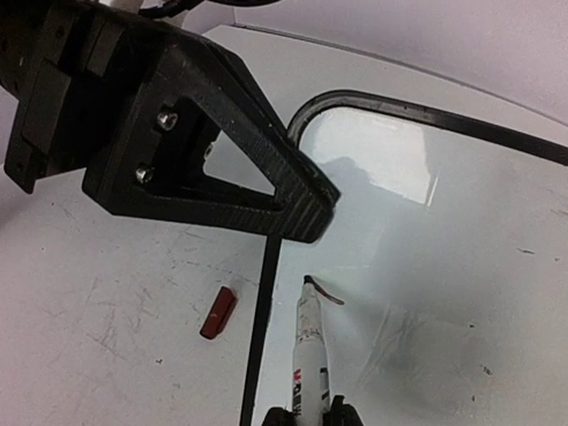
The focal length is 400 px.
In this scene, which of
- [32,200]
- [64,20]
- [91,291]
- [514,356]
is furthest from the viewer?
[32,200]

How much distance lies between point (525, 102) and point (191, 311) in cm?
52.6

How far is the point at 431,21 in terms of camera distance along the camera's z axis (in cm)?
52.1

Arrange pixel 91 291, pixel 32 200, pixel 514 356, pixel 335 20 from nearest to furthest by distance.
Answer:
pixel 514 356
pixel 91 291
pixel 32 200
pixel 335 20

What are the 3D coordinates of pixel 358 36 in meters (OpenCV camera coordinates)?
(0.123, -0.302, 0.625)

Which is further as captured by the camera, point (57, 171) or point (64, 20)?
point (57, 171)

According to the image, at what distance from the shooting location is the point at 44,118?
0.340 feet

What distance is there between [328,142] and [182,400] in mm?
216

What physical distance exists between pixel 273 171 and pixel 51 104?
0.239 ft

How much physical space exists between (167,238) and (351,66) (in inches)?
14.61

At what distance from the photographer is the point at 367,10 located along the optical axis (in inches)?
22.85

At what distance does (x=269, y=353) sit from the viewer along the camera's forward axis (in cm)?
15.6

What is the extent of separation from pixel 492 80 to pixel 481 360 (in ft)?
1.713

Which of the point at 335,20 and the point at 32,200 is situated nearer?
the point at 32,200

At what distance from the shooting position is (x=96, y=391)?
0.847 feet

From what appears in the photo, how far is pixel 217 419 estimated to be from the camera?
24.1 centimetres

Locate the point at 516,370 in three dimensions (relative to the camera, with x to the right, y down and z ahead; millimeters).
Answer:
(83, 56, 118)

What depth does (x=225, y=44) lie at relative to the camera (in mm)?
659

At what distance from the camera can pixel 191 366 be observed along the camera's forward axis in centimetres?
27.0

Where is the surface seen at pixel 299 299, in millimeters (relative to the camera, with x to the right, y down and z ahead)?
(6, 31, 142)

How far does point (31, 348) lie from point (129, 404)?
115 mm

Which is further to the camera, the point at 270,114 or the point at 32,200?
the point at 32,200

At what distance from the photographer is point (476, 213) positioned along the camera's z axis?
11.3 cm
